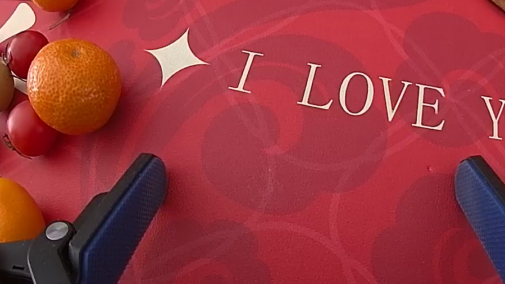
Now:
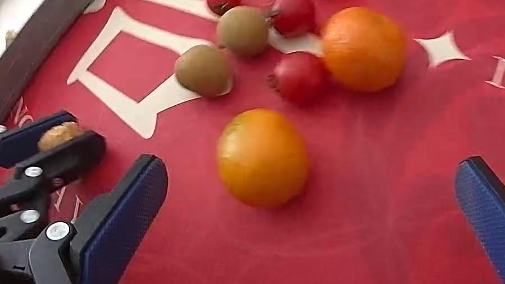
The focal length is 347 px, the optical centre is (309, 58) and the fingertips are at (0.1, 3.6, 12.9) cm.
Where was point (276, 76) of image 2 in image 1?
[9, 133]
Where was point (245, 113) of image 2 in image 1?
out of view
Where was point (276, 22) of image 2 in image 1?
[12, 68]
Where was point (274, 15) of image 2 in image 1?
[9, 61]
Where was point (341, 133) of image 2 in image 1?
[78, 183]
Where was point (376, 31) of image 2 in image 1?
[66, 68]
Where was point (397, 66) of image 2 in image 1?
[108, 97]
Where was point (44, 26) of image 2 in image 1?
out of view
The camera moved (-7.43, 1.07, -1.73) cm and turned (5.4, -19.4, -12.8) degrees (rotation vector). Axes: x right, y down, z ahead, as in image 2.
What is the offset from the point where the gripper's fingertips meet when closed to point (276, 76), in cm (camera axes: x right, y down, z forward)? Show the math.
Same point in image 1: (9, 133)
Lens distortion: too large to triangulate
Depth by eye: about 15.0 cm
Right of the camera = (x - centre x) * depth / focal length = (276 - 309) * 15.0 / 347 = -1.4 cm
Down from the camera = (y - centre y) * depth / focal length = (76 - 58) * 15.0 / 347 = 0.8 cm
Offset = (right, down, depth) - fingertips = (-1.4, 0.8, 15.0) - (0.1, 3.6, 12.9) = (-1.5, -2.8, 2.1) cm
If I closed now, would that point be between the fingertips? no
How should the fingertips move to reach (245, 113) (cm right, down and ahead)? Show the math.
Same point in image 1: out of view, so can't triangulate
Depth by eye: about 13.0 cm
Right of the camera = (x - centre x) * depth / focal length = (245 - 309) * 13.0 / 347 = -2.4 cm
Down from the camera = (y - centre y) * depth / focal length = (113 - 58) * 13.0 / 347 = 2.1 cm
Offset = (right, down, depth) - fingertips = (-2.4, 2.1, 13.0) - (0.1, 3.6, 12.9) = (-2.5, -1.5, 0.1) cm
If I closed now, would that point be between the fingertips? maybe
